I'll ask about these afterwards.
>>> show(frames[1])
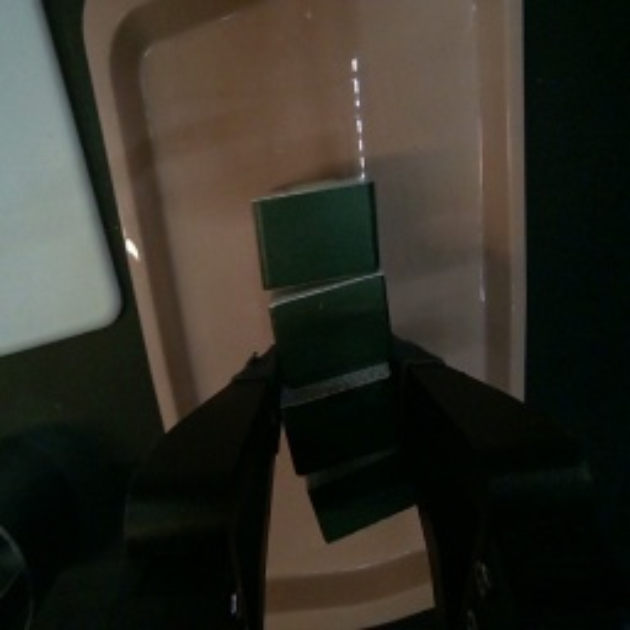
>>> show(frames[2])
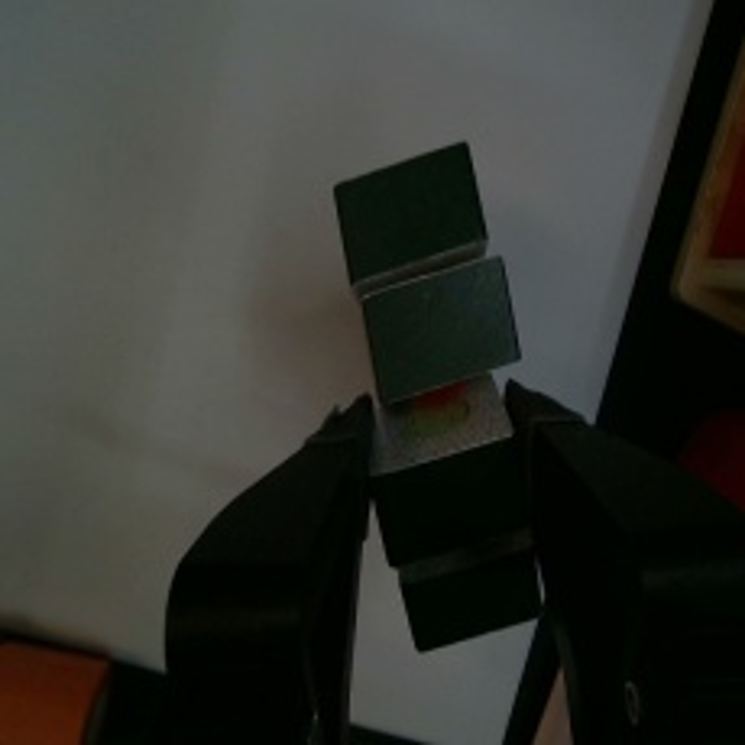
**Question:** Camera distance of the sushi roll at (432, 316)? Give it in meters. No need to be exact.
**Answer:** 0.11

